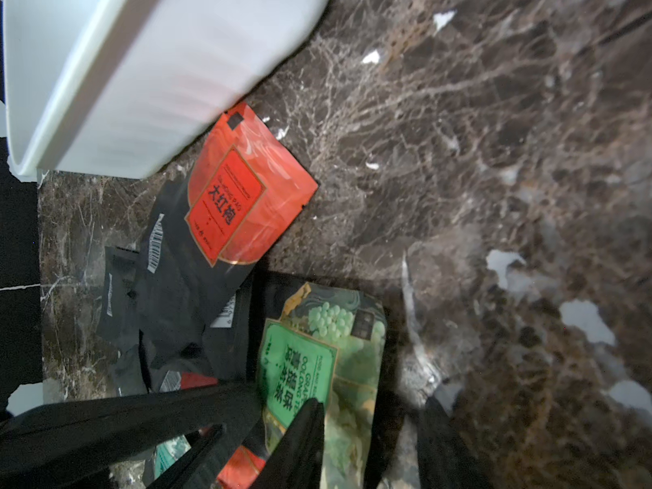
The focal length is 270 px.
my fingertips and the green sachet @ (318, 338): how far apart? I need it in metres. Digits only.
0.029
